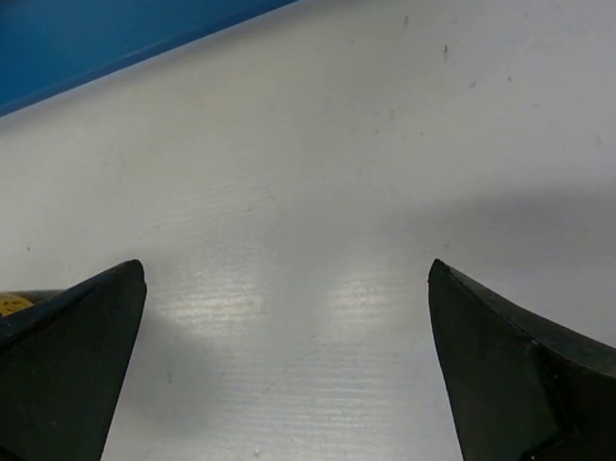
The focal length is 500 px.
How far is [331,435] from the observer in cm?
27.9

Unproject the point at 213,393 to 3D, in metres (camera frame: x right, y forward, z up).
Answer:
(-0.058, 0.309, -0.100)

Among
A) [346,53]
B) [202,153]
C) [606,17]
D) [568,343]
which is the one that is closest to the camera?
[568,343]

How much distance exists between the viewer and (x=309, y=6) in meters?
0.350

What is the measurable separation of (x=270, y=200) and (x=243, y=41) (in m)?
0.129

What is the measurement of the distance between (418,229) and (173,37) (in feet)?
0.798

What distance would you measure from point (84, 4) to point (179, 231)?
23.9cm

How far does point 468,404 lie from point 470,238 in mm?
174

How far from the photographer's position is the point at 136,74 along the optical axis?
395 mm

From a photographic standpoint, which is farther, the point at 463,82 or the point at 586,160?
the point at 463,82

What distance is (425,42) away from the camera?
313mm

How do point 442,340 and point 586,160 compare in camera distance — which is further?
point 586,160

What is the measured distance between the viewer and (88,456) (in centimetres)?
11.5

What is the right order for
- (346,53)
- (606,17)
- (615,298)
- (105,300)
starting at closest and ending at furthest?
(105,300) < (615,298) < (606,17) < (346,53)

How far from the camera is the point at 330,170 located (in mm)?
316

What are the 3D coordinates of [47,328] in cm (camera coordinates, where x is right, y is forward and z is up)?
(-5.1, 9.6, -1.9)

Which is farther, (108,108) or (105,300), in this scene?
(108,108)

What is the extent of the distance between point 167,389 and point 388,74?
9.74 inches

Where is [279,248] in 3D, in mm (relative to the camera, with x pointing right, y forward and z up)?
(-18, 316, -11)

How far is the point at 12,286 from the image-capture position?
38.9cm

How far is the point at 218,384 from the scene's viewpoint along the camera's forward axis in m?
0.309

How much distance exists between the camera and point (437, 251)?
11.07 inches
